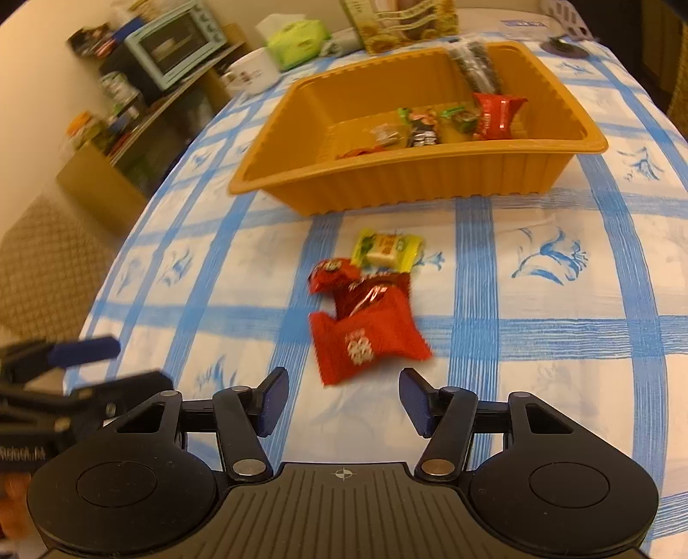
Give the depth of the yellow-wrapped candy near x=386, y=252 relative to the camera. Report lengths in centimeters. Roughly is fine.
About 22 centimeters.
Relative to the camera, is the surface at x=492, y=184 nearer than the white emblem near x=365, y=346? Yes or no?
No.
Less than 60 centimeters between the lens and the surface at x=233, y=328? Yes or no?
Yes.
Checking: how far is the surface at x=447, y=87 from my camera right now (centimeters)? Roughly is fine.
About 29 centimeters.
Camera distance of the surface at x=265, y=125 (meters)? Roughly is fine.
About 0.28 meters.
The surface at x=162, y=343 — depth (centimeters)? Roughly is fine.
About 28 centimeters.
